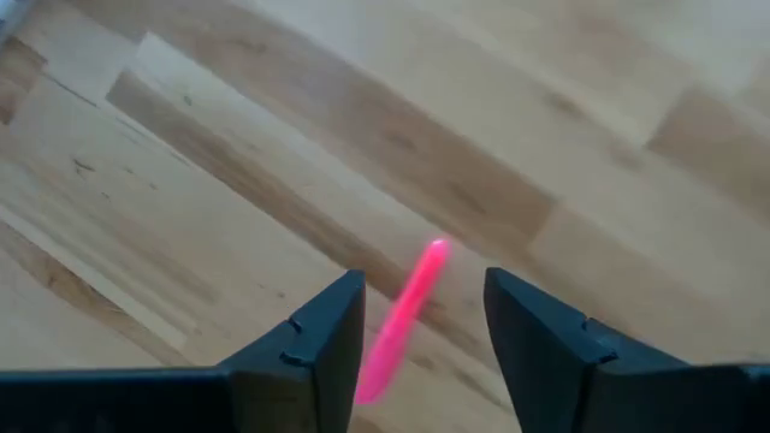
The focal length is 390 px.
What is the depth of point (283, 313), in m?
0.199
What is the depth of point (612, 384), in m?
0.055
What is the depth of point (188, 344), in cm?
20.3
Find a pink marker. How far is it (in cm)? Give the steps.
Pixel: (407, 315)
Opposite edges: (361, 403), (443, 239)
Size in pixels = sqrt((443 - 361)^2 + (403 - 239)^2) = 183 px
Real size ≈ 9.1 cm
Depth = focal length * real size / size in pixels = 390 * 9.1 / 183 = 19.4 cm
